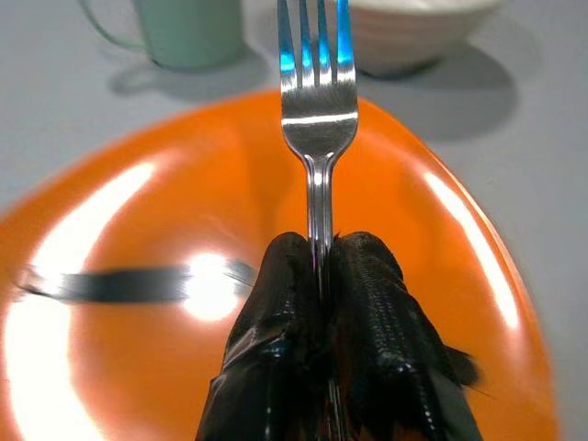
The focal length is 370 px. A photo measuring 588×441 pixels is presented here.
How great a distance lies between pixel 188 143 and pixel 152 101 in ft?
0.21

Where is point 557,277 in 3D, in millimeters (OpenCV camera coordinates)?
(122, 28, 171)

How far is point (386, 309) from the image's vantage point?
2.54 inches

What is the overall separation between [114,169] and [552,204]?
0.784 ft

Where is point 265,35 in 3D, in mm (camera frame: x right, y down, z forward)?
(-24, -150, 307)

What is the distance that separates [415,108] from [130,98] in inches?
7.62

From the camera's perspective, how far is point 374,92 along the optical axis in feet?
0.86

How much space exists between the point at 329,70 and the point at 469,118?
0.555 feet

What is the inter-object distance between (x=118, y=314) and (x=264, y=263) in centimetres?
10.2

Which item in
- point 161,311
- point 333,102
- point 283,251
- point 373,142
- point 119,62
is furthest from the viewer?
point 119,62

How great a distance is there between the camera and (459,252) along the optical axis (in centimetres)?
17.3

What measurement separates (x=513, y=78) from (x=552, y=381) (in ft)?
0.74

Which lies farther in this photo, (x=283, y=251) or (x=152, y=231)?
(x=152, y=231)

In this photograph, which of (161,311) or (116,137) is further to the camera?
(116,137)

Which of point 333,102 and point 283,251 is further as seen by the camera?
point 333,102

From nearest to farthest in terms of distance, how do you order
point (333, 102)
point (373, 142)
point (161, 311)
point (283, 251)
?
1. point (283, 251)
2. point (333, 102)
3. point (161, 311)
4. point (373, 142)

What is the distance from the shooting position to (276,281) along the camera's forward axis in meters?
0.07

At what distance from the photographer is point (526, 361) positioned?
145 mm

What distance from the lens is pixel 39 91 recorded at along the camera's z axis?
255 millimetres

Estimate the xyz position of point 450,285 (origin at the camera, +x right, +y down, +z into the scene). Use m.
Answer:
(0.069, 0.030, 0.163)

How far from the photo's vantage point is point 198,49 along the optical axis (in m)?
0.25

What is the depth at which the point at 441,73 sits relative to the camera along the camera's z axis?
279mm

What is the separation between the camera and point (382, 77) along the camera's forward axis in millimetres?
271
